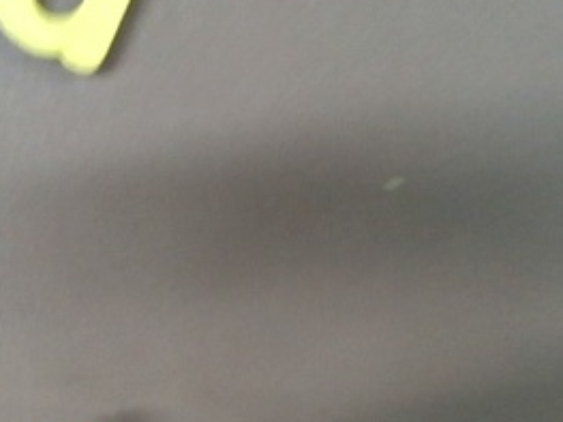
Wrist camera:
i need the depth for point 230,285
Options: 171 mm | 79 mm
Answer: 171 mm
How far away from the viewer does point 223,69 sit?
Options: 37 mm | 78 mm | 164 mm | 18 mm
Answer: 164 mm
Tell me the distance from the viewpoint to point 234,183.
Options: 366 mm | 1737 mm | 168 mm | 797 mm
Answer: 168 mm
